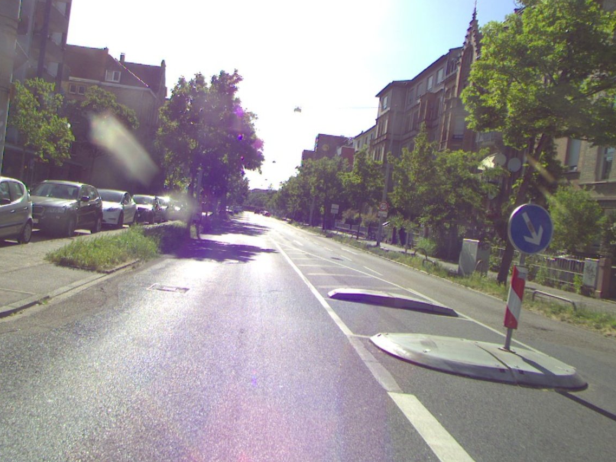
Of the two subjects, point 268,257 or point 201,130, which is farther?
point 201,130

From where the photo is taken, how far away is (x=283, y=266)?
15.4 meters

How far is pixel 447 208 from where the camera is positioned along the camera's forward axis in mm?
36558

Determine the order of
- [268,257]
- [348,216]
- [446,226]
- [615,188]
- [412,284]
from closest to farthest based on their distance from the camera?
[412,284] → [268,257] → [615,188] → [446,226] → [348,216]

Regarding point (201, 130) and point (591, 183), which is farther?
point (591, 183)

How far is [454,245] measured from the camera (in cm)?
3420

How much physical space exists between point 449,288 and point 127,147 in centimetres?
4007

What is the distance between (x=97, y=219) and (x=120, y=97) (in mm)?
46770

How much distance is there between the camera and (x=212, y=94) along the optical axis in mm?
27274

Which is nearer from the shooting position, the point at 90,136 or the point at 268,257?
the point at 268,257

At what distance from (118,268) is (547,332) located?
8.40 m

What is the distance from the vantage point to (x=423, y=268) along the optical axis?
2396 centimetres

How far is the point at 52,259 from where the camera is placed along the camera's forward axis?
10034mm

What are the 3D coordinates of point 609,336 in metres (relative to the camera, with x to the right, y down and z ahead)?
(6.06, 2.05, 11.83)

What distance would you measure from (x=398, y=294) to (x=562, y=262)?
41.1 feet

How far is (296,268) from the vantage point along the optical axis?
15.3m

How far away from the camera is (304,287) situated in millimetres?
11505

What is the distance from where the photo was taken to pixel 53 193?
15.5 m

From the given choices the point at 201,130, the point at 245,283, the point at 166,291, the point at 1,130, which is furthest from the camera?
the point at 201,130

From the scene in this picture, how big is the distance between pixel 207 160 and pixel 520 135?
13.9 metres

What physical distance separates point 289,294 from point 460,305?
4777mm

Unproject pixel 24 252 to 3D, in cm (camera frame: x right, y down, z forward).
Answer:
(-588, 44, 1048)

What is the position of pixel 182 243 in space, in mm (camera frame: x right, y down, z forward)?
(-4694, 443, 19607)
